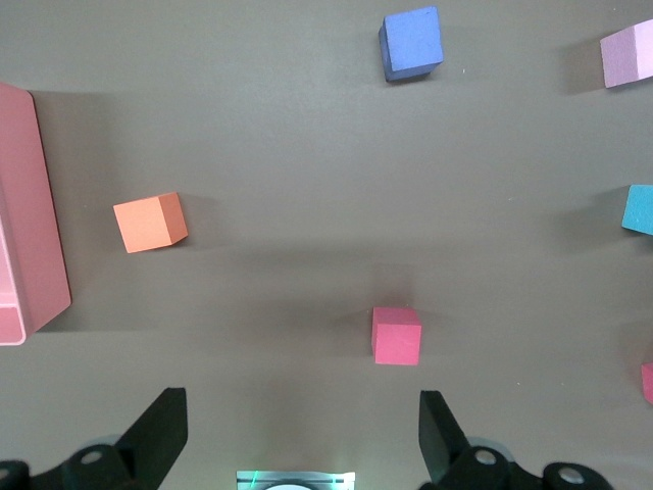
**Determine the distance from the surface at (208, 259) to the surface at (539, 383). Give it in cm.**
53.3 cm

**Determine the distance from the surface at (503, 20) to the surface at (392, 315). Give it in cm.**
40.2 cm

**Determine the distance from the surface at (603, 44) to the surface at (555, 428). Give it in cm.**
55.7 cm

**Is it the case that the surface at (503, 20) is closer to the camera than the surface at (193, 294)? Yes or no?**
Yes

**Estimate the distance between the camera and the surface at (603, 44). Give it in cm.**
48.8 cm

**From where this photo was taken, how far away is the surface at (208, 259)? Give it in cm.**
56.1 cm

